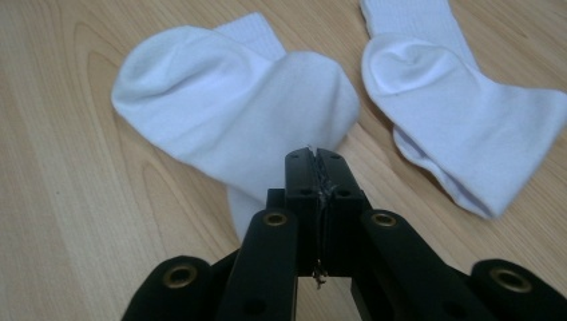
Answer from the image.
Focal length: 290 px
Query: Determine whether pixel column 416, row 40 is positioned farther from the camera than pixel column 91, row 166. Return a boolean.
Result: true
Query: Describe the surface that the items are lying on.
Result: The items are lying on a light brown surface with a wood grain pattern.
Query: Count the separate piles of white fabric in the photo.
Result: Two
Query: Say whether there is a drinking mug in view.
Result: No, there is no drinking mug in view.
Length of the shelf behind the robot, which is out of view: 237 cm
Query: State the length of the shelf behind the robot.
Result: The shelf behind the robot is 237 cm long.
